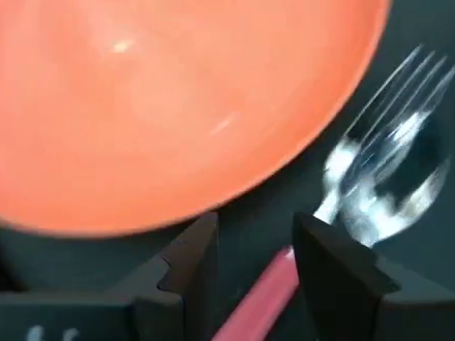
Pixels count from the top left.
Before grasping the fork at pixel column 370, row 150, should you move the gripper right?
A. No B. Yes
B
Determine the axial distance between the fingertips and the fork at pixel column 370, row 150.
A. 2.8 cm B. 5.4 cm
B
